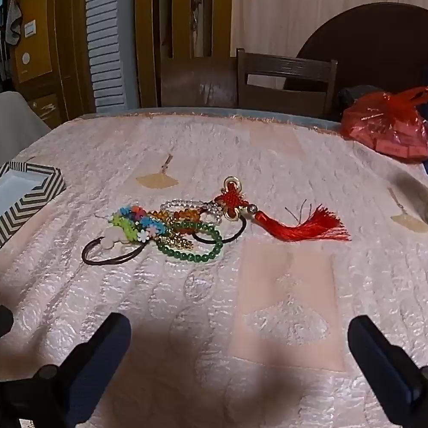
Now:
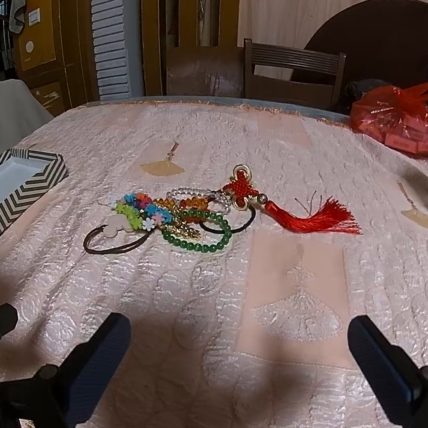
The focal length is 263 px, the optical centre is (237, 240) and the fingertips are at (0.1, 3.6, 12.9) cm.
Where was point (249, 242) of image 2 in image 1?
[240, 251]
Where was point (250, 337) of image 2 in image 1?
[241, 342]
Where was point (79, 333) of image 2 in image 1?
[78, 340]
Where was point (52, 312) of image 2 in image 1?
[53, 321]
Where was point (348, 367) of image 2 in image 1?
[336, 369]
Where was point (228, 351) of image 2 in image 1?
[219, 355]
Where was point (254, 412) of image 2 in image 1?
[245, 413]
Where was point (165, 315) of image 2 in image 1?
[160, 322]
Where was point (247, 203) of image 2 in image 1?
[238, 213]
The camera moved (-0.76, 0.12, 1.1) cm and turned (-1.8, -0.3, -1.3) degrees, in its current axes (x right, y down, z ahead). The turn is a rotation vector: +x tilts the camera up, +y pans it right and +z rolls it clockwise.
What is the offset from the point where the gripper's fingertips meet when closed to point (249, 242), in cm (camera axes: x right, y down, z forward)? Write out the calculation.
In image 1: (240, 251)
Lens distortion: small
Corrected for the turn = (240, 251) rotated by (1.8, 0.3, 1.3) degrees = (241, 243)
Disparity in x = 241 − 249 = -8 px, too small to triangulate
Estimated depth ≈ 26.3 cm
Right of the camera = (x − centre x) × depth ÷ focal length = (249 − 237) × 26.3 ÷ 263 = 1.2 cm
Down from the camera = (y − centre y) × depth ÷ focal length = (242 − 240) × 26.3 ÷ 263 = 0.2 cm
Offset = (right, down, depth) − fingertips = (1.2, 0.2, 26.3) − (0.1, 3.6, 12.9) = (1.1, -3.4, 13.4) cm
Between the fingers? no
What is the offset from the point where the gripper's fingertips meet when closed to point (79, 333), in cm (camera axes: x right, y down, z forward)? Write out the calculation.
In image 1: (78, 340)
Lens distortion: too large to triangulate
Estimated depth ≈ 18.0 cm
Right of the camera ≈ -13.2 cm
Down from the camera ≈ 7.7 cm
Offset = (right, down, depth) − fingertips = (-13.2, 7.7, 18.0) − (0.1, 3.6, 12.9) = (-13.3, 4.1, 5.1) cm
Between the fingers? no
